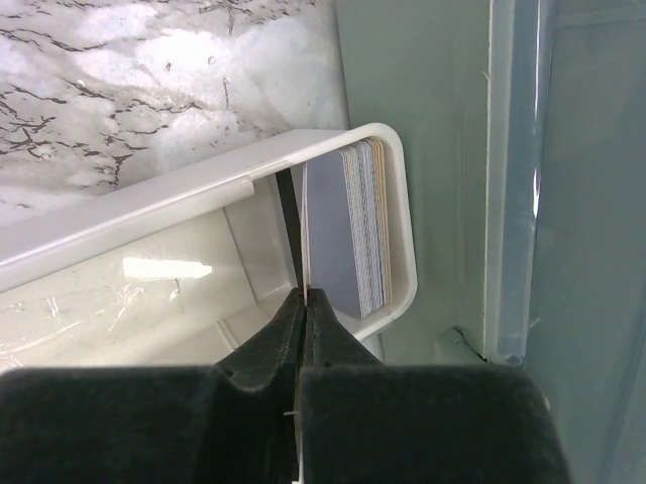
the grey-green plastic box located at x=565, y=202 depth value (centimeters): 13
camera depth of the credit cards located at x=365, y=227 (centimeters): 18
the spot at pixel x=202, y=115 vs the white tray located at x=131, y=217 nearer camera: white tray located at x=131, y=217
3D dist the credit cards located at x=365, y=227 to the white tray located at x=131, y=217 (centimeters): 10
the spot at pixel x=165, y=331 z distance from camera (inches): 8
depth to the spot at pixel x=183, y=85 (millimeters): 172
